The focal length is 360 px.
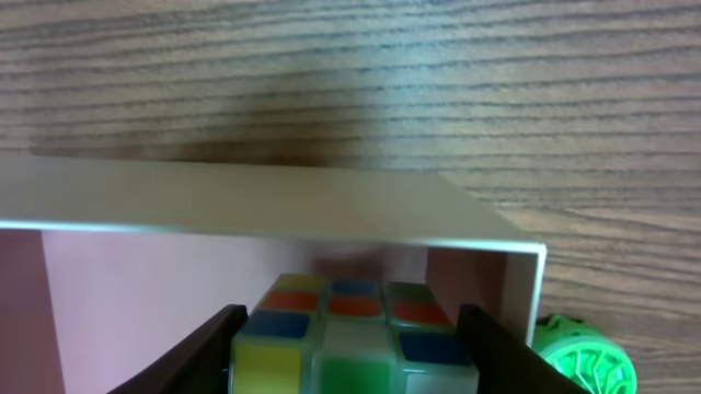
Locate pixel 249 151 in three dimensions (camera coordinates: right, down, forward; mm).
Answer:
(-45, -20, 164)

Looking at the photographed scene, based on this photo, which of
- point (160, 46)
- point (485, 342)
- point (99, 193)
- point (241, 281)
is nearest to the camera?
point (485, 342)

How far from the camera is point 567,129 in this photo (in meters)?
0.162

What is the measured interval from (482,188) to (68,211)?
0.511ft

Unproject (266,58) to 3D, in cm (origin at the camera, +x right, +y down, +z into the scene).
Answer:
(-3.5, -6.0, 15.5)

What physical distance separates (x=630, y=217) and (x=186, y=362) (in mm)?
200

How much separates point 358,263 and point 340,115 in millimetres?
72

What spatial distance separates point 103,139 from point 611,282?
0.846ft

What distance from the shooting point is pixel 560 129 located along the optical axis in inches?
6.39

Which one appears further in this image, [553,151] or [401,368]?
[553,151]

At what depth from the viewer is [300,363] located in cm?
7.7

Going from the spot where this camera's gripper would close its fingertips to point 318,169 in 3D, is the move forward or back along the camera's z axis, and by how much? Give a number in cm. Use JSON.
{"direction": "forward", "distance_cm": 6.8}

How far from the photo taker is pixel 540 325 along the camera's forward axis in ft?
0.594

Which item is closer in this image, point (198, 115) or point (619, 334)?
point (198, 115)

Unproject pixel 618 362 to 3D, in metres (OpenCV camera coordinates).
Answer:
(0.124, 0.077, 0.162)

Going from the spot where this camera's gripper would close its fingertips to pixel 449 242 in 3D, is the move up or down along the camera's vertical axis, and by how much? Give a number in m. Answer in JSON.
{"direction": "up", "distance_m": 0.025}

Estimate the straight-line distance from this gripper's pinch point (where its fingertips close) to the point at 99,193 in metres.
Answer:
0.079

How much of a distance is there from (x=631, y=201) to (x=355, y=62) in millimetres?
148

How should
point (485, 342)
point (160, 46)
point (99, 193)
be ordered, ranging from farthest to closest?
point (160, 46) → point (99, 193) → point (485, 342)

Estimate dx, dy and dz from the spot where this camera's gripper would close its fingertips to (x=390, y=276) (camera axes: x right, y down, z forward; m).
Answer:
(0.022, 0.005, 0.082)

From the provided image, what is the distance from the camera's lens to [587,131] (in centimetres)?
16.3

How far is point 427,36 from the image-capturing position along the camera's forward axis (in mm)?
154

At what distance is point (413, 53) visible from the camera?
155 millimetres

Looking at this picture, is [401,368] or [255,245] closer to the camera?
[401,368]

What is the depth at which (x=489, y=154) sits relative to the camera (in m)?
0.165

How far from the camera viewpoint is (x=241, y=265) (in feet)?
0.576
